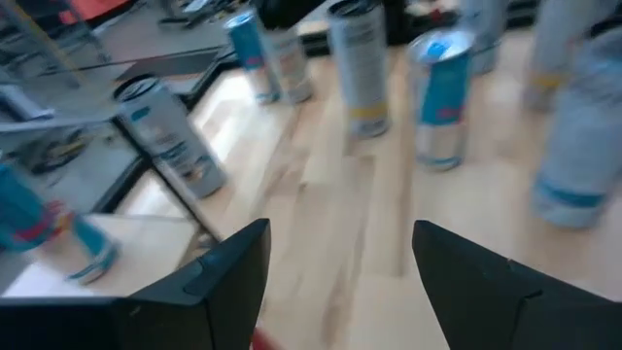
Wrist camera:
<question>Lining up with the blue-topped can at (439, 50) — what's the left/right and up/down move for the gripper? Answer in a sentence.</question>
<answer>To point right at the blue-topped can at (439, 50), I need to shift 9.6 centimetres right and 6.7 centimetres up.</answer>
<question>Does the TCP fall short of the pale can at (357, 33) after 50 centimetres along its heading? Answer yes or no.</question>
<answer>No.</answer>
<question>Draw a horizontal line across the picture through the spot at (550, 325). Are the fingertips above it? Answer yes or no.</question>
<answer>Yes.</answer>
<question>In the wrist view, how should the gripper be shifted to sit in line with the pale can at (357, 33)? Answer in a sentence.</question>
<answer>You point straight at the pale can at (357, 33) after moving 3.3 centimetres right and 8.4 centimetres up.</answer>
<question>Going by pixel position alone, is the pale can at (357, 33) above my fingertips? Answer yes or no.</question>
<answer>Yes.</answer>
